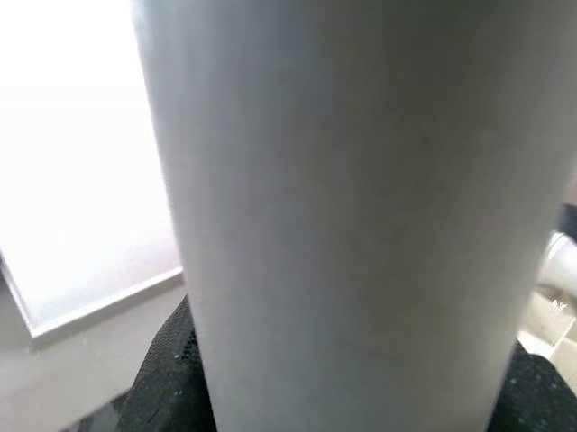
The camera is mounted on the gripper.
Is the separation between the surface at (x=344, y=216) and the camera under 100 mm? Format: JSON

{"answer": true}

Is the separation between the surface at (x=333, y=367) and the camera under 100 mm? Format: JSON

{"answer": true}

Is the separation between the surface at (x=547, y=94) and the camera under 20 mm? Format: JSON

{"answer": false}

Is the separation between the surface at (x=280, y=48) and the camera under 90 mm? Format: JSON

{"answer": true}

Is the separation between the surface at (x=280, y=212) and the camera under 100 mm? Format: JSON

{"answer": true}

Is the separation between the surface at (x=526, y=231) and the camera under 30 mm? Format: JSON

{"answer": false}

